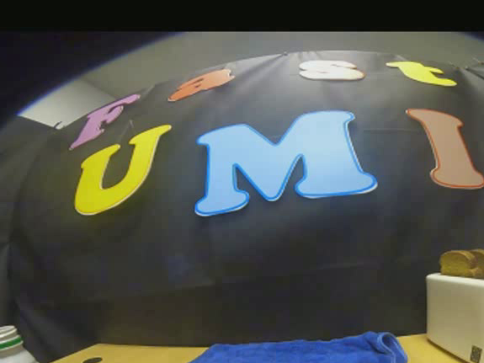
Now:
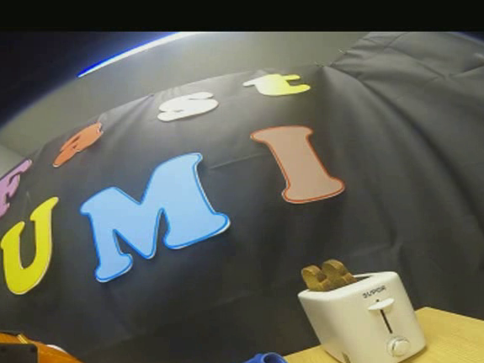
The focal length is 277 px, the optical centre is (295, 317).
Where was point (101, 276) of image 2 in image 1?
[202, 210]
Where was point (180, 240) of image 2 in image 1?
[315, 190]
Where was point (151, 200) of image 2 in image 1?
[289, 144]
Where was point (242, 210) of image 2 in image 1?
[386, 177]
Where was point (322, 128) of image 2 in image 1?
[469, 123]
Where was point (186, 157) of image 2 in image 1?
[336, 112]
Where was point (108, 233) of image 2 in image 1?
[226, 167]
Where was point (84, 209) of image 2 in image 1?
[203, 140]
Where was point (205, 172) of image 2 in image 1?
[356, 131]
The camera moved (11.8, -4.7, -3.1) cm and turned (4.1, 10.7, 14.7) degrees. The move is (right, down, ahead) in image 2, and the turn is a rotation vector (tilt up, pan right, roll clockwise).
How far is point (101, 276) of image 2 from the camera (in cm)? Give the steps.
Match in image 1: (202, 210)
Lens distortion: too large to triangulate
Depth by eye ~ 56.2 cm
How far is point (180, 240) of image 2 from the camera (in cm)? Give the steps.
Match in image 1: (315, 190)
Lens distortion: too large to triangulate
Depth by eye ~ 53.7 cm
